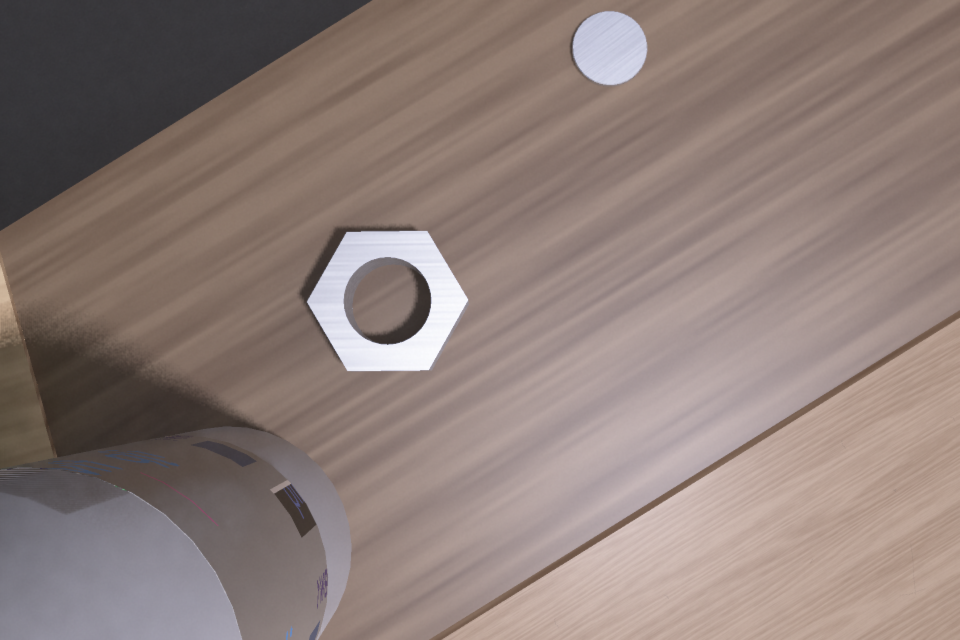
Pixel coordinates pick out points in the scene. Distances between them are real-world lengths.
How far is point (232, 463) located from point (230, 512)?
0.102 feet

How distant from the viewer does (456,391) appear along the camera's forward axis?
0.853ft

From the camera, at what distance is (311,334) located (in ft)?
0.855

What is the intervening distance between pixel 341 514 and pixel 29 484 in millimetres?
126

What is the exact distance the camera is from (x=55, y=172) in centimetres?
24.9

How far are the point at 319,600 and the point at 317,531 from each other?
1.5 cm

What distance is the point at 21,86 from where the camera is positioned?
203 millimetres

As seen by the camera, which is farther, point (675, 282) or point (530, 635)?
point (530, 635)

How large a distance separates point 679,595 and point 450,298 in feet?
2.197

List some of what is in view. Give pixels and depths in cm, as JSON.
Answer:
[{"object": "nut", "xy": [345, 283], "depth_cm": 24.4}]

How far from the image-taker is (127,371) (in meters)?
0.260

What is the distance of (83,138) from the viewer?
0.241 m

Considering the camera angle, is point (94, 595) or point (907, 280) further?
point (907, 280)

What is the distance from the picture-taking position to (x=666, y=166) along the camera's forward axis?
26.3 cm

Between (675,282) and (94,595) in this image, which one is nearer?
(94,595)

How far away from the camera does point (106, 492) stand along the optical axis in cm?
13.9

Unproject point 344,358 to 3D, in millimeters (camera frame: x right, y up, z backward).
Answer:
(-31, -9, -243)

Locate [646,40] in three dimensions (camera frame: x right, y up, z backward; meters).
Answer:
(0.041, 0.069, -0.262)
